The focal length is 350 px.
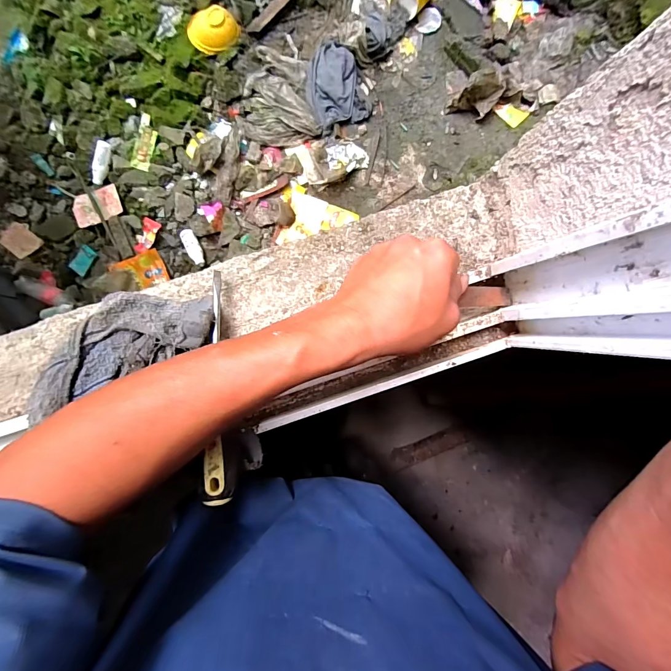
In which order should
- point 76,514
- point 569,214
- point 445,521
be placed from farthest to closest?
point 445,521 > point 569,214 > point 76,514

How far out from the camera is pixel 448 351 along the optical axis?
352 mm

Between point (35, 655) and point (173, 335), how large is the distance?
20.6 centimetres

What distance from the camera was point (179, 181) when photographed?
124.1 cm

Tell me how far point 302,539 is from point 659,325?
298 mm

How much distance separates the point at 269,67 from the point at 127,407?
1444mm

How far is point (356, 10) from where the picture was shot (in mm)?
1257

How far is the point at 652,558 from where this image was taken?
0.643 ft

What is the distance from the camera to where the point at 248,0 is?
124.5 cm

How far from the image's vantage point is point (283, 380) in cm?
21.5

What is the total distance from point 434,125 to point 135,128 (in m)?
1.036

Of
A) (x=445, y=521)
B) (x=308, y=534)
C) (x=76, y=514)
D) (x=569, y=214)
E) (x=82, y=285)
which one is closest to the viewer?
(x=76, y=514)

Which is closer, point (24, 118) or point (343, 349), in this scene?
point (343, 349)

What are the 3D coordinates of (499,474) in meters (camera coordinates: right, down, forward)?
(0.644, 0.548, 1.392)

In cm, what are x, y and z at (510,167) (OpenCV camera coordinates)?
(15.6, -15.0, 31.6)

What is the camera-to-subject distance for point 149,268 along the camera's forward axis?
1246 millimetres

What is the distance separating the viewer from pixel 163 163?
122.7 centimetres

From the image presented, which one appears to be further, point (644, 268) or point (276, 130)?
point (276, 130)

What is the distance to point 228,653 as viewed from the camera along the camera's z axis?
7.24 inches

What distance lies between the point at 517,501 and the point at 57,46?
2.368 metres

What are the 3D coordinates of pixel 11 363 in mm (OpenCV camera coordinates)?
(-304, 26, 332)

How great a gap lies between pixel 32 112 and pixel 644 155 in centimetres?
175.2

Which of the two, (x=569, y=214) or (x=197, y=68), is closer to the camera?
(x=569, y=214)
